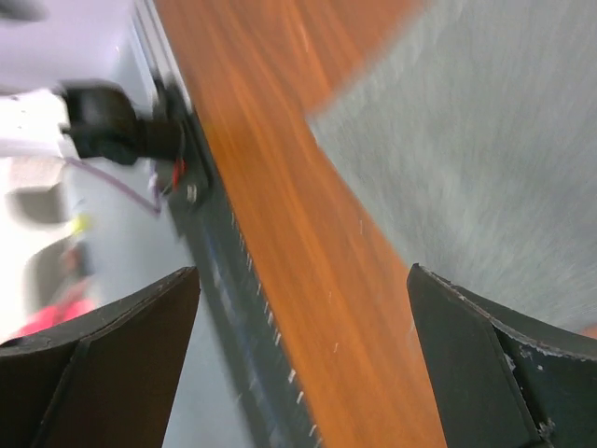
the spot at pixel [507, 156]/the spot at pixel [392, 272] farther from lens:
spot at pixel [392, 272]
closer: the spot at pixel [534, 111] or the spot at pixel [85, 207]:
spot at pixel [534, 111]
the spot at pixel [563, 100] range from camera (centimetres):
23.5
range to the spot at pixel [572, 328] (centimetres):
23.1
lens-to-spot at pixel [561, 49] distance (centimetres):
23.6
